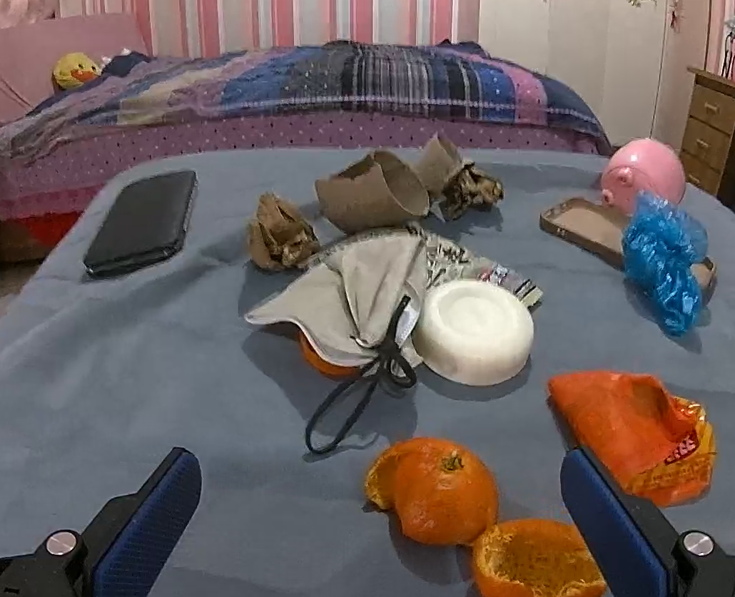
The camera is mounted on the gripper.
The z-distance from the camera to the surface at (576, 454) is 0.097 m.
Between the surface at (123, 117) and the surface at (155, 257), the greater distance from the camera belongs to the surface at (123, 117).
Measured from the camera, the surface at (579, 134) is 1.014 m away.
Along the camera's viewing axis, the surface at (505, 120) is 1.017 m out.
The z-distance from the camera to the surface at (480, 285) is 0.227 m.
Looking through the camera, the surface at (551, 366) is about 0.206 m away.
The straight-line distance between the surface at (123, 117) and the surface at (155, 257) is 1.032 m.
